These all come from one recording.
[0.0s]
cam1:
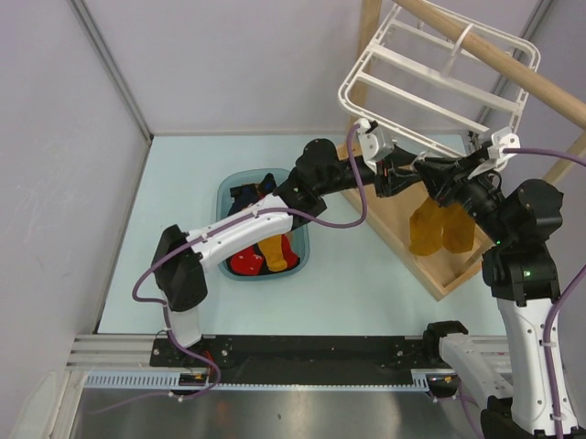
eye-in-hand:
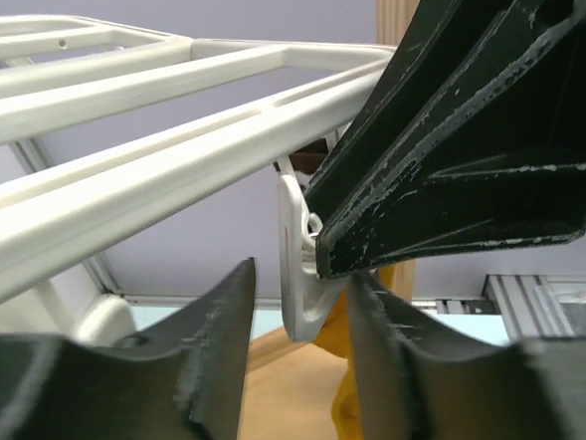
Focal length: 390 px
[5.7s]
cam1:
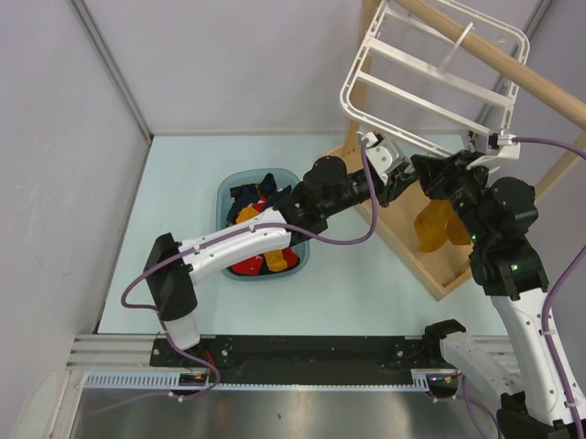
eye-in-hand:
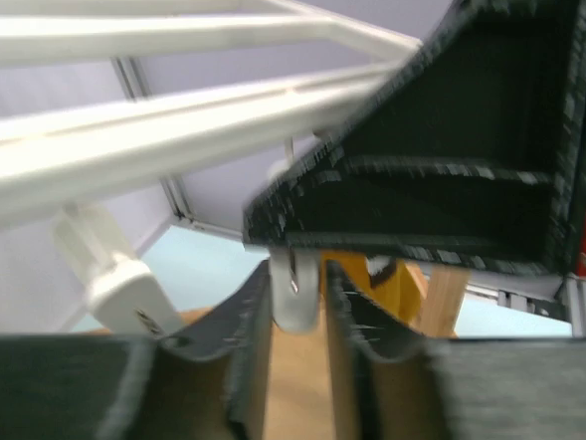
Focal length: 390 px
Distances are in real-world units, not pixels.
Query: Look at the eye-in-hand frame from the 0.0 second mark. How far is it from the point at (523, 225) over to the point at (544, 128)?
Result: 31 millimeters
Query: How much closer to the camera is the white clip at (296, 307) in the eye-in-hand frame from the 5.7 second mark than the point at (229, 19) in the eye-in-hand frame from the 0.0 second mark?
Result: 354 millimeters
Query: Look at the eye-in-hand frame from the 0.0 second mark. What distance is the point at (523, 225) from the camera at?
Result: 121 millimeters
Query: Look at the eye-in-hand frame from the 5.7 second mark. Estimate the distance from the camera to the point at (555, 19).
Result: 83 millimeters
